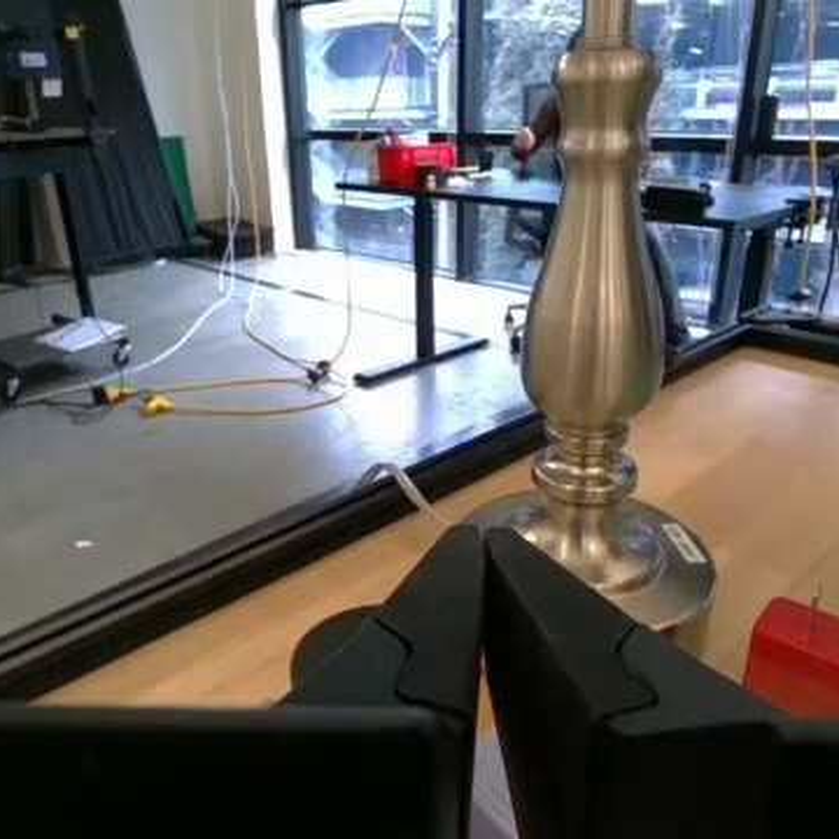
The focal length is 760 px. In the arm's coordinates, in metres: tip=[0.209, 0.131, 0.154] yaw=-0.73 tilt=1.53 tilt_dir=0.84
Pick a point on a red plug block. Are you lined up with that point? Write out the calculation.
Red plug block: at (821, 663)
Where the gripper would land if it went straight down: below the image
Error right in the image ~ 0.137 m
Error up in the image ~ 0.118 m
Image right, in the arm's axes = (cos(yaw), sin(yaw)) = (cos(-0.73), sin(-0.73)) = (0.745, -0.667)
Image up, in the arm's axes = (-sin(yaw), cos(yaw)) = (0.667, 0.745)
Move = error right * image right + error up * image up = 0.137 * (0.745, -0.667) + 0.118 * (0.667, 0.745) = (0.181, -0.003) m
Target = tip + move = (0.209, 0.131) + (0.181, -0.003) = (0.390, 0.128) m
Length of the move = sqrt(0.181**2 + (-0.003)**2) = 0.181 m
Lined up (within 0.02 m)? 0.181 >= 0.02, so no
